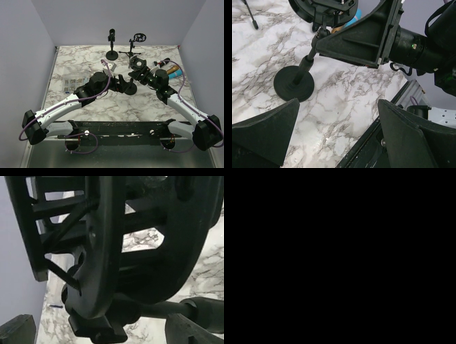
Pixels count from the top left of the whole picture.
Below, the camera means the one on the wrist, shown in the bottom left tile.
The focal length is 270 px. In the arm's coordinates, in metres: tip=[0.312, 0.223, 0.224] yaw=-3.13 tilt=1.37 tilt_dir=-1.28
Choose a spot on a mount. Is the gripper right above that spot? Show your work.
Mount: pixel (116, 202)
Spot straight below the gripper: (104, 320)
Offset right in the picture: about 0.077 m
Offset up in the picture: about 0.010 m
Picture right, in the arm's axes = (cos(yaw), sin(yaw)) = (cos(-3.13), sin(-3.13)) = (-1.000, -0.012)
Picture up, in the arm's axes = (-sin(yaw), cos(yaw)) = (0.012, -1.000)
Move = offset right * picture right + offset up * picture up = 0.077 * (-1.000, -0.012) + 0.010 * (0.012, -1.000) = (-0.077, -0.011) m
Target = tip + move = (0.312, 0.223) + (-0.077, -0.011) = (0.235, 0.212) m
Distance to move = sqrt((-0.077)^2 + (-0.011)^2) = 0.078 m
Lined up (within 0.02 m)? 0.078 >= 0.02, so no
